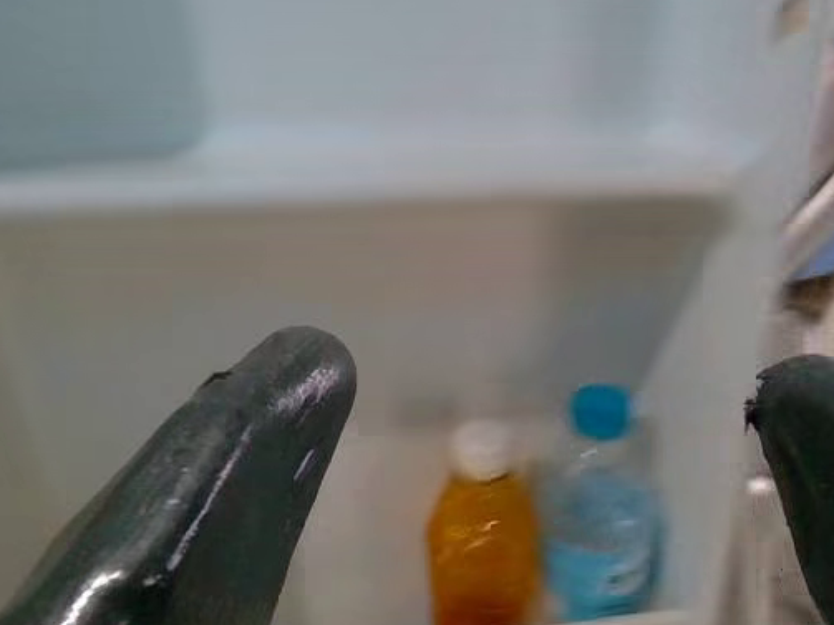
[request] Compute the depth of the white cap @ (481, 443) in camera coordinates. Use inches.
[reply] 13.0 in
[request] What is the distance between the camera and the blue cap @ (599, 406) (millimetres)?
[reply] 304 mm
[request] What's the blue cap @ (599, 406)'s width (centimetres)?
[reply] 2.7 cm
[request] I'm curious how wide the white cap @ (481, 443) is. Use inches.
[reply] 1.2 in
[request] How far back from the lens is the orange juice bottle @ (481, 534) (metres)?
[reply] 0.324 m
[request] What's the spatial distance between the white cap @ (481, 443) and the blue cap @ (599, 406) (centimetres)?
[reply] 6.4 cm
